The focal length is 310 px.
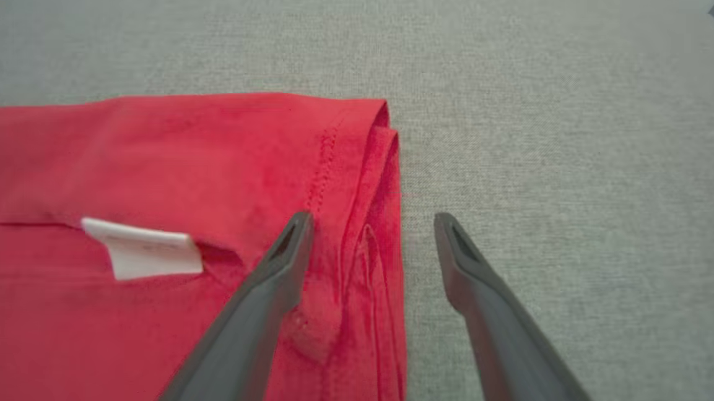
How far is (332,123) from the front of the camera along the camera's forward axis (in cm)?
12.3

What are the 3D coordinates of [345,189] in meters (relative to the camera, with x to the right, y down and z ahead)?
(-0.004, -0.004, 0.113)

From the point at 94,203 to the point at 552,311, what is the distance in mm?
170

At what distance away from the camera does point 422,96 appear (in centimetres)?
15.4

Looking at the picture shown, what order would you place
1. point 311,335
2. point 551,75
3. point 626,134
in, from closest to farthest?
point 311,335 → point 626,134 → point 551,75

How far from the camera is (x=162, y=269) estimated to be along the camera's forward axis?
0.109m

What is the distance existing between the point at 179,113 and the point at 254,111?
1.26 inches

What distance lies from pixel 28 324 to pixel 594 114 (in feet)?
0.837

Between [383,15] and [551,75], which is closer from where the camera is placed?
[551,75]

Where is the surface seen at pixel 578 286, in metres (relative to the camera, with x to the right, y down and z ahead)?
(0.079, 0.031, 0.107)

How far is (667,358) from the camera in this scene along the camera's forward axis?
9.5 centimetres

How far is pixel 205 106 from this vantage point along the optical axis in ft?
0.427

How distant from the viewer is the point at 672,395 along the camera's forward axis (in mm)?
90

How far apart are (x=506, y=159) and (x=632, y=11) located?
200 millimetres

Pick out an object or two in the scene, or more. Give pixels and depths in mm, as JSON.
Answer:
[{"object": "white tag", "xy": [142, 249], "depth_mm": 106}]

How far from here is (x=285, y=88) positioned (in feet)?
0.518

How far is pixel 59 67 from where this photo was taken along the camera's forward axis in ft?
0.577

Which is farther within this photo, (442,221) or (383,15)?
(383,15)
